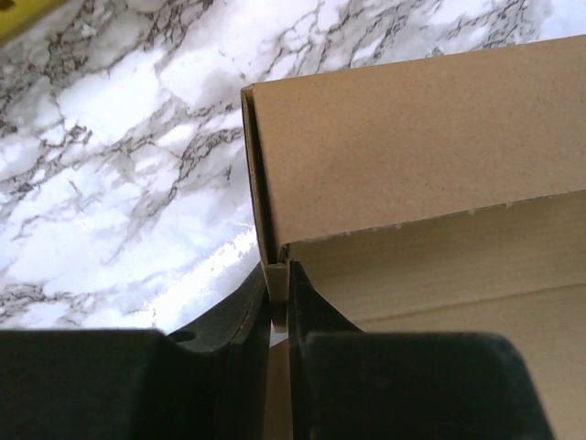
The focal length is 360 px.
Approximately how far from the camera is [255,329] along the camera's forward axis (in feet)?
0.259

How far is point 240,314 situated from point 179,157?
13.1 centimetres

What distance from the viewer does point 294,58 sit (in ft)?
0.644

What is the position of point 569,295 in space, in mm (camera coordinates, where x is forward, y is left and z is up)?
(153, -118, -31)

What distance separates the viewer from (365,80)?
0.093m

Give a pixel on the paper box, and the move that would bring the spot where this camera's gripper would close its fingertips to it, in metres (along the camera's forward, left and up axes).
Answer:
(412, 137), offset (-0.066, -0.033, 0.039)

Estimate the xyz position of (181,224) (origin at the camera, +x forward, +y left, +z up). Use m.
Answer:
(0.193, 0.061, 0.000)

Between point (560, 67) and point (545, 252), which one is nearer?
point (560, 67)

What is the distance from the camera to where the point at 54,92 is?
19.7 cm

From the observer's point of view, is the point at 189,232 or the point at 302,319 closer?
the point at 302,319

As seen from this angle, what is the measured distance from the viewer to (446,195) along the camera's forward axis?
0.245 feet

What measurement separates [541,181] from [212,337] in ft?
0.251

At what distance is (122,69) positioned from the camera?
0.197 meters

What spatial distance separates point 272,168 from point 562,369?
5.81 inches

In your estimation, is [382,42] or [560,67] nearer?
[560,67]

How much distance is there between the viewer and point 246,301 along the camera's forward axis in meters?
0.099

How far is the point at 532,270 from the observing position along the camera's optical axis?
153 mm
